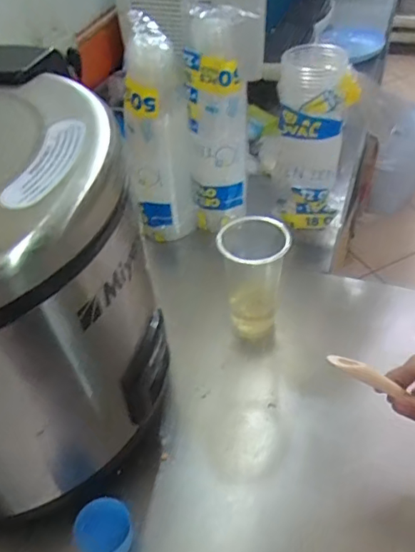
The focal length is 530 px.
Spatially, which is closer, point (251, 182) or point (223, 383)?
point (223, 383)

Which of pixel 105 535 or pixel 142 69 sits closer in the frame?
pixel 105 535

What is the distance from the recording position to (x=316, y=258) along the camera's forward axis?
3.047 ft

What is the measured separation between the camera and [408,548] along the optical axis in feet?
1.789

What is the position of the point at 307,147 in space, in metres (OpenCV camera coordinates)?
(0.154, -0.198, 0.812)

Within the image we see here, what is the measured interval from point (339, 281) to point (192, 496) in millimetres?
394

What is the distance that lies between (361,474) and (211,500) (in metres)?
0.172

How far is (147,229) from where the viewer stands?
919mm

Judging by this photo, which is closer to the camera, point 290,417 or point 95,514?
point 95,514

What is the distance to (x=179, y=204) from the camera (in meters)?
0.881

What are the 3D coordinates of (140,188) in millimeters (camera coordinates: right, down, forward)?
(-109, -142, 854)

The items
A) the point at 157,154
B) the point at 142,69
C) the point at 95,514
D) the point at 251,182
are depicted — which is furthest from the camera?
the point at 251,182

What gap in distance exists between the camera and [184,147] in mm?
823

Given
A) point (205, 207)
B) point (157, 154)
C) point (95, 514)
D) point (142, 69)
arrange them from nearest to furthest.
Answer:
point (95, 514)
point (142, 69)
point (157, 154)
point (205, 207)

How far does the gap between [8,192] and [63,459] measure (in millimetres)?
311

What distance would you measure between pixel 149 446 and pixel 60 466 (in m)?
0.116

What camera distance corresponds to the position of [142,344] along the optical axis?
0.598m

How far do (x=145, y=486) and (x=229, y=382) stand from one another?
0.173 metres

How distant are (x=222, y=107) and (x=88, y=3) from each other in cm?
64.5

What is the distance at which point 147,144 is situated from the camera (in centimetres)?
79.9

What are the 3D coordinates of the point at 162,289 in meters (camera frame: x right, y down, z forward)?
(-0.074, 0.022, 0.872)

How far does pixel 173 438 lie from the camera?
649 millimetres

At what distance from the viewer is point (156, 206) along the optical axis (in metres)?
0.876
